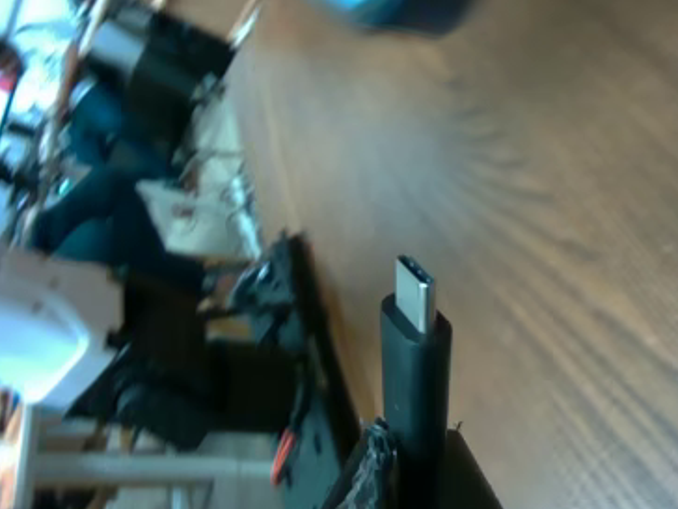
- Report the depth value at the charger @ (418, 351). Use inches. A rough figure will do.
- 3 inches
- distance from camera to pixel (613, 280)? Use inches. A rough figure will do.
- 11 inches
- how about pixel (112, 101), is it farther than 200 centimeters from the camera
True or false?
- true
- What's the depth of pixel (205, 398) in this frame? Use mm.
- 374 millimeters
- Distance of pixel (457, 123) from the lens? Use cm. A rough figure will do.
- 40 centimeters
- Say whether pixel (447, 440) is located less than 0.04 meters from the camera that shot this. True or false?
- false
